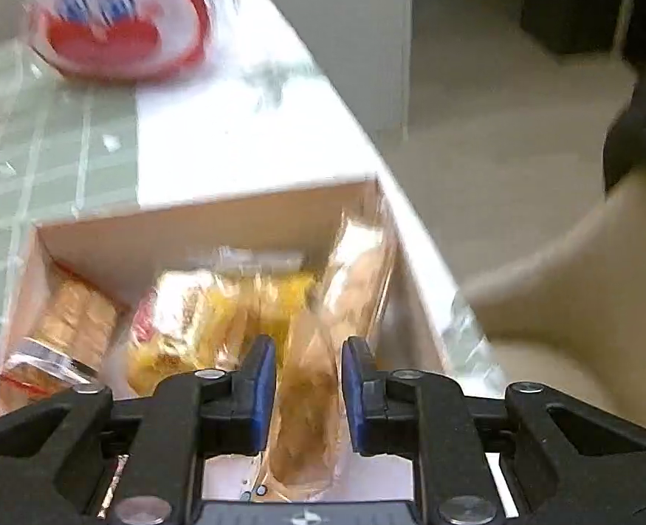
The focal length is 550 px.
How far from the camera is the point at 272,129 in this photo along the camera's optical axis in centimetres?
42.5

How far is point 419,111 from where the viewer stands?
5.832ft

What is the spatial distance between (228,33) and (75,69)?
15.8 cm

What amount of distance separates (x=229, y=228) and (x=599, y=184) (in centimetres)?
153.2

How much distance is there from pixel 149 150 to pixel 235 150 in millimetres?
74

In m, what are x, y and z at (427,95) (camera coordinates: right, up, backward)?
(0.366, 0.576, -1.834)

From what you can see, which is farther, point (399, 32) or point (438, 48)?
point (438, 48)

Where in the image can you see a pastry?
(310, 407)

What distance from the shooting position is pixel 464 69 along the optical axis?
6.366 ft

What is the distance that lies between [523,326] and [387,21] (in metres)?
1.025

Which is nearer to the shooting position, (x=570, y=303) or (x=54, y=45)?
(x=54, y=45)

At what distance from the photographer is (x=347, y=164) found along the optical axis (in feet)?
1.272

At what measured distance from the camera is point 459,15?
223.2 cm

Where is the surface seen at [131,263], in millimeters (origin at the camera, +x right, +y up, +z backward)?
(-108, -1, -297)

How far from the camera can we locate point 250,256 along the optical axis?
28.5cm

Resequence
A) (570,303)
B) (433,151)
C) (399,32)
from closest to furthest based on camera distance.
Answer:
1. (570,303)
2. (399,32)
3. (433,151)

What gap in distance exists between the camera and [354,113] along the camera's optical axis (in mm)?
1603

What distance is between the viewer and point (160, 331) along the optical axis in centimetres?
24.7

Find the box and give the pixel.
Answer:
[211, 209]
